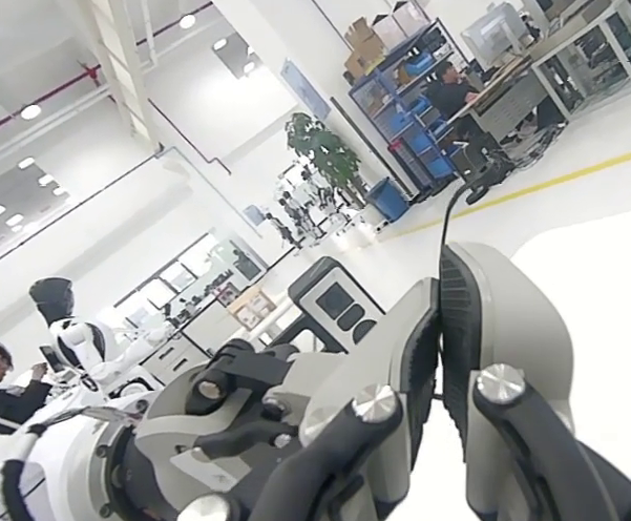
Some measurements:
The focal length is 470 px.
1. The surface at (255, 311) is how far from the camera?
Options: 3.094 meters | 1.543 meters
3.094 meters
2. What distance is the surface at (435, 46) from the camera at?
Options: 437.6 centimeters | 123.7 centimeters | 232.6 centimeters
437.6 centimeters
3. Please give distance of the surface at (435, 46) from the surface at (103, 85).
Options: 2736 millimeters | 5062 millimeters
5062 millimeters
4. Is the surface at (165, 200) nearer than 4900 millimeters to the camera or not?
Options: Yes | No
No
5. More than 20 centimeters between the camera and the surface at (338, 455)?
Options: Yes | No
No
